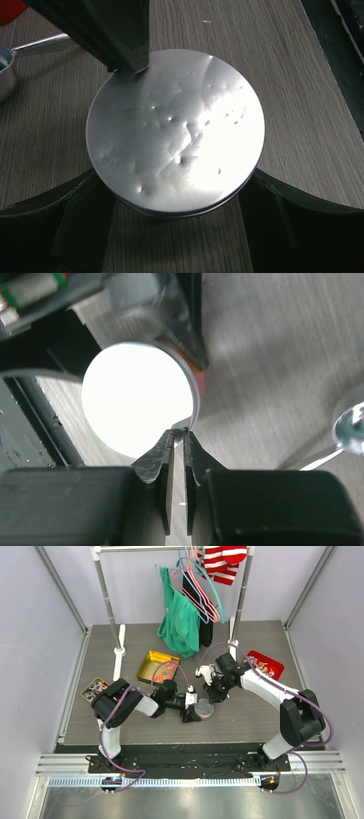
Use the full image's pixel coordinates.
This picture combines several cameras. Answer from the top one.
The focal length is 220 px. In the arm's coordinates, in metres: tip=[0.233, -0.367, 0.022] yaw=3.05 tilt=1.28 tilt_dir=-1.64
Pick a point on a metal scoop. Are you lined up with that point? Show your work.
Metal scoop: at (7, 69)
Going straight down, the gripper lands at: (177, 165)
Offset right in the image ≈ -0.123 m
Offset up in the image ≈ 0.067 m
Image right, in the arm's axes = (cos(yaw), sin(yaw)) = (cos(3.05), sin(3.05)) = (-0.996, 0.091)
Image up, in the arm's axes = (-sin(yaw), cos(yaw)) = (-0.091, -0.996)
Move = offset right × image right + offset up × image up = -0.123 × (-0.996, 0.091) + 0.067 × (-0.091, -0.996) = (0.116, -0.078) m
Target = tip + move = (0.233, -0.367) + (0.116, -0.078) = (0.349, -0.445) m
Distance to move = √(0.116² + (-0.078)²) = 0.140 m
Lined up (within 0.02 m)? 0.140 ≥ 0.02, so no
